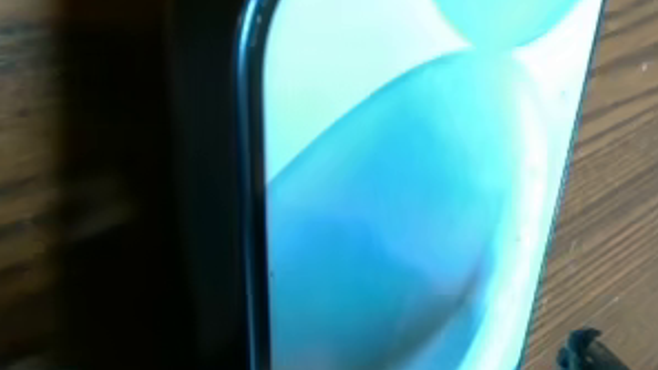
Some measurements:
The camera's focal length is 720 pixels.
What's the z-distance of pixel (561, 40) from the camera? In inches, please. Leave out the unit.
3.6
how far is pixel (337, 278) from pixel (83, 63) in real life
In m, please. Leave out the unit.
0.032
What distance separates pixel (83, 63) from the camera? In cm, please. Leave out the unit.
6.6
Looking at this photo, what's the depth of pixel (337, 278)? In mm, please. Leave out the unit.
74
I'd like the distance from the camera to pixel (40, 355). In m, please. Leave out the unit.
0.080
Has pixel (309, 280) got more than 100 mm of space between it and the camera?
nope
